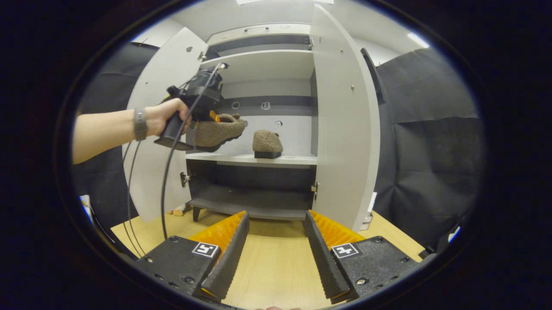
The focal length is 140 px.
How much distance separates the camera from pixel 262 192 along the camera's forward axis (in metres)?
0.583

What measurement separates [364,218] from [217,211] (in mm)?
420

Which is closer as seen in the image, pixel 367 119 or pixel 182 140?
pixel 367 119

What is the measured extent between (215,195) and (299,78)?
0.735 meters

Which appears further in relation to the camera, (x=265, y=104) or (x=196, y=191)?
(x=265, y=104)

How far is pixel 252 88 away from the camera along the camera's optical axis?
637mm

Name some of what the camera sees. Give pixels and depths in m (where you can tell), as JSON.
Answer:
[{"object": "shelved shoe", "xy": [268, 143], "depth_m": 0.348}, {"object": "cable", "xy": [164, 184]}]

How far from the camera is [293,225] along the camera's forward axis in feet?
1.622

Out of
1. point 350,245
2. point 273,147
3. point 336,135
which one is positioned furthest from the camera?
point 273,147

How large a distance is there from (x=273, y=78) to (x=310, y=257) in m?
0.864

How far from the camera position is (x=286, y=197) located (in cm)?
53.0

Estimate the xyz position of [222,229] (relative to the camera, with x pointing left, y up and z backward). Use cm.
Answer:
(4.9, -7.3, -10.3)

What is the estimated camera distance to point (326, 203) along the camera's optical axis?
10.65 inches

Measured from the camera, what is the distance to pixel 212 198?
47.6 cm

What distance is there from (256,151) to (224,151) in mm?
414

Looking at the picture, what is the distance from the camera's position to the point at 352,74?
13.8cm

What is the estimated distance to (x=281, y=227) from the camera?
47.7cm

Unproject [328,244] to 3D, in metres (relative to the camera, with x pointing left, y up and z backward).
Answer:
(-0.040, -0.074, -0.081)
